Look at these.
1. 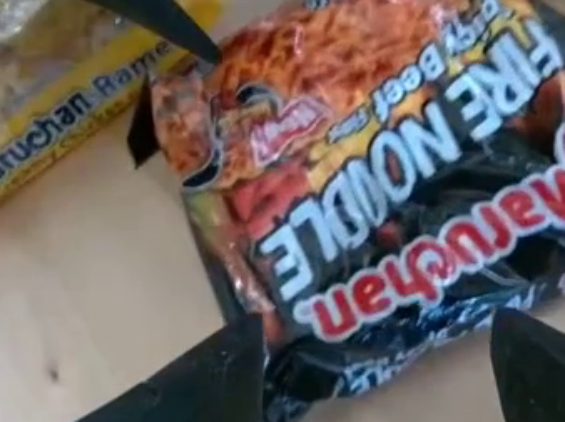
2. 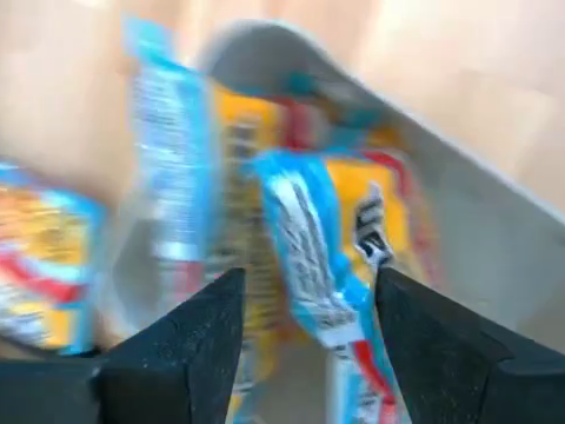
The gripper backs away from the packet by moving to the right.
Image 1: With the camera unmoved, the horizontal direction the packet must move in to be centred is left.
